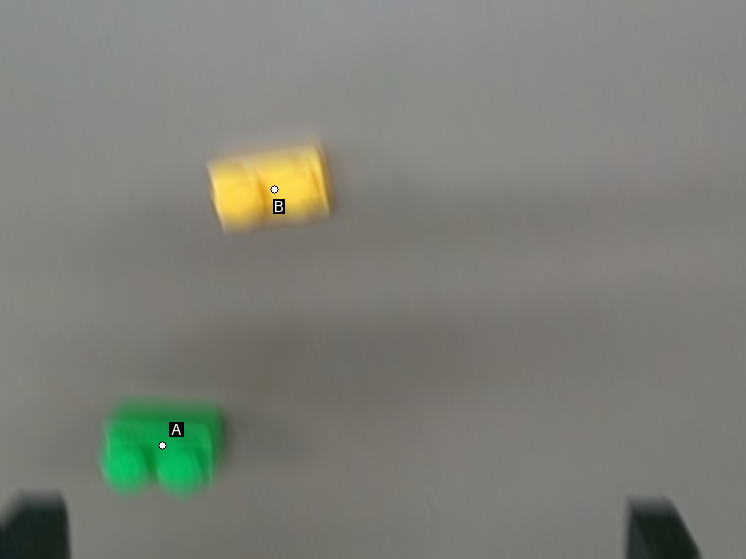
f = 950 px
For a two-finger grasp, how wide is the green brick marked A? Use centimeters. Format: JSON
{"result_cm": 6.8}
